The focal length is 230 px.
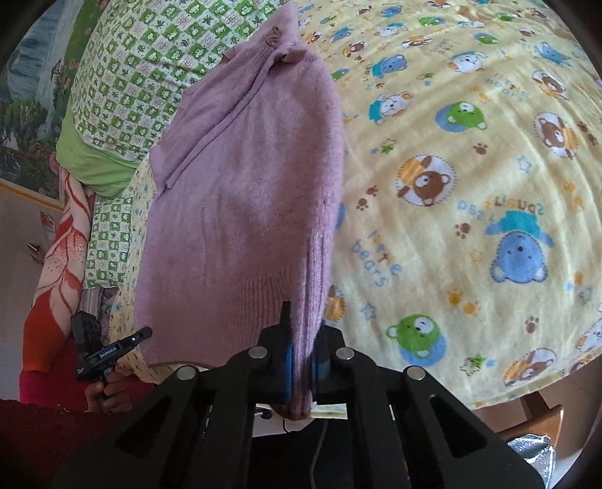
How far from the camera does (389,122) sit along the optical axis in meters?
0.126

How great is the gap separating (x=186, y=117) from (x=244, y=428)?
0.551 m

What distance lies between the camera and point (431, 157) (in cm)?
10.2

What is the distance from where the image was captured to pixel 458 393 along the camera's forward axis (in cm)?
7.1

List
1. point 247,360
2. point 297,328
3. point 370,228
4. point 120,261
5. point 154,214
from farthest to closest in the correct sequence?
point 120,261 > point 154,214 > point 370,228 > point 297,328 > point 247,360

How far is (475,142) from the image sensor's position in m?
0.083

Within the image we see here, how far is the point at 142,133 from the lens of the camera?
1.767ft

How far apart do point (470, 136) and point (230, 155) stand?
28.7cm

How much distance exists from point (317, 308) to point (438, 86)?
158 millimetres

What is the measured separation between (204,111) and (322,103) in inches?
13.15

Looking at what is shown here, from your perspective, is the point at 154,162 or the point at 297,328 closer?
the point at 297,328

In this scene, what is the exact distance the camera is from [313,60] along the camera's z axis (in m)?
0.197

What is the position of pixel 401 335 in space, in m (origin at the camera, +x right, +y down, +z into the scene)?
(0.049, 0.041, 0.096)

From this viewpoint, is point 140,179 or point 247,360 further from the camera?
point 140,179

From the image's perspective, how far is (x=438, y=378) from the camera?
79 mm

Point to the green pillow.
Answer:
(94, 158)

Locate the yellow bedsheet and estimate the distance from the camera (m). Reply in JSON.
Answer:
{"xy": [470, 188], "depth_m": 0.084}

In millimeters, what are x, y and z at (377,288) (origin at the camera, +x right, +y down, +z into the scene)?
(39, 20, 109)

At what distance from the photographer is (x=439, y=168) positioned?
9.8 cm
